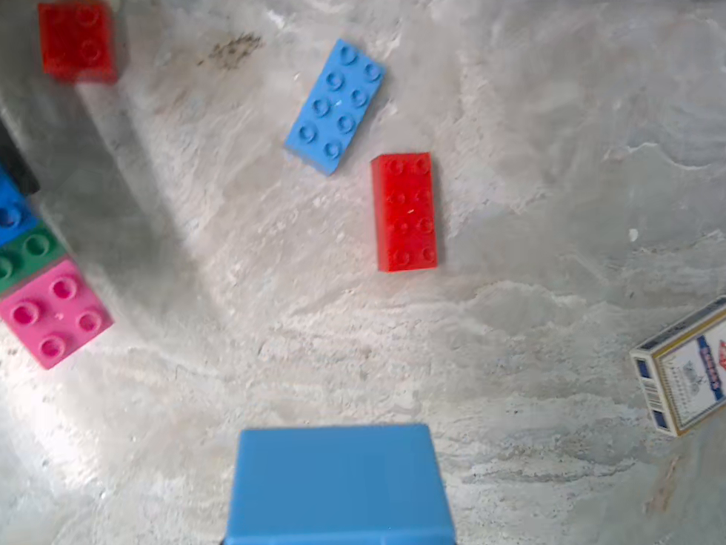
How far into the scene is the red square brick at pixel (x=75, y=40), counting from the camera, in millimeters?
roughly 237 mm
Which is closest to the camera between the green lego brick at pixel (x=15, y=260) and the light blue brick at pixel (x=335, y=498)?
the light blue brick
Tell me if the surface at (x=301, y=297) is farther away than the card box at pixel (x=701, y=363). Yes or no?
no
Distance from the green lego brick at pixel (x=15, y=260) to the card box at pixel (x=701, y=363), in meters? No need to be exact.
roughly 0.41 m
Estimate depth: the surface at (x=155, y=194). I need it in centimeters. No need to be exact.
roughly 27 cm
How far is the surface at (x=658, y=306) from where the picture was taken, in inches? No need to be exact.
roughly 14 in
